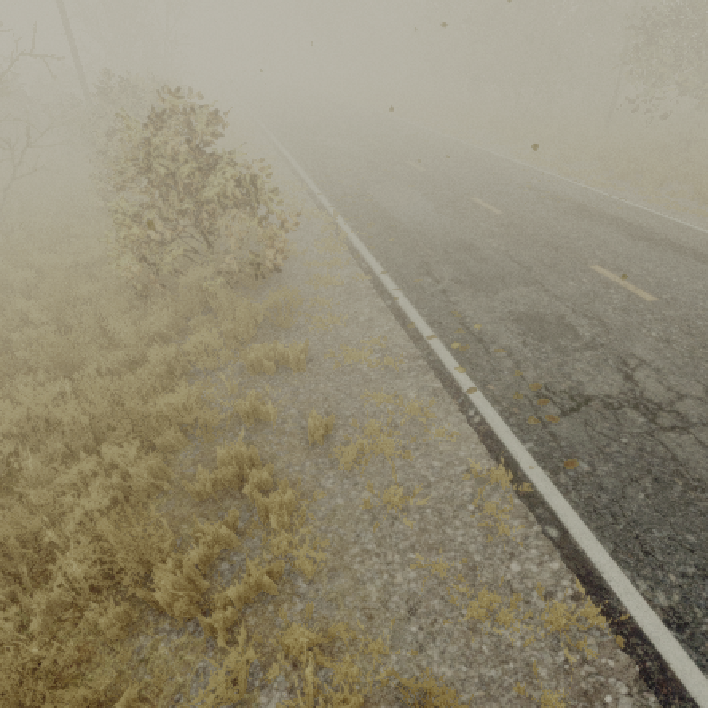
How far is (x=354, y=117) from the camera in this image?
1101 inches

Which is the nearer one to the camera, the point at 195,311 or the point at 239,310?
the point at 239,310

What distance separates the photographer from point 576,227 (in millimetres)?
11201

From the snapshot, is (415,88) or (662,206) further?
(415,88)

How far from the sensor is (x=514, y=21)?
25672 mm

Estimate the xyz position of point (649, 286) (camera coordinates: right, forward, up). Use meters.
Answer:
(4.88, 8.53, 1.12)

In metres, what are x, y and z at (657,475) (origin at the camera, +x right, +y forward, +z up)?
(2.96, 5.03, -1.19)

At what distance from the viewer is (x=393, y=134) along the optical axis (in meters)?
22.5

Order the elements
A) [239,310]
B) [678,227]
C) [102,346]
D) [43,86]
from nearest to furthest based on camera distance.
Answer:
[239,310] → [102,346] → [678,227] → [43,86]

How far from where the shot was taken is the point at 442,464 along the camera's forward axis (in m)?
5.55

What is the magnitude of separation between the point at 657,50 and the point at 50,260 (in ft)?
60.2

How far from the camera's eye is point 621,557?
14.2ft

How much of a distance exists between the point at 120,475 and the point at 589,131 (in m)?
22.3

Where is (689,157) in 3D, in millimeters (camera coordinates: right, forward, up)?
(10859, 16735, 6385)

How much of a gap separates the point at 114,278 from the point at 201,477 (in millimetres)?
6021

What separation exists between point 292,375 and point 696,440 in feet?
15.7

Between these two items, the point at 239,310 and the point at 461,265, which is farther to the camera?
the point at 461,265

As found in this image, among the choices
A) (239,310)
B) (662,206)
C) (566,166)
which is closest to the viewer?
(239,310)

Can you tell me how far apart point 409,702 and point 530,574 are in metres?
1.55

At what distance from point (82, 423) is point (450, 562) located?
4374mm

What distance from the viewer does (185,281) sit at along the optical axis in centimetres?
898

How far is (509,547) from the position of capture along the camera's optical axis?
4.63 meters

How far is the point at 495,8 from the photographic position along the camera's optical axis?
2686cm
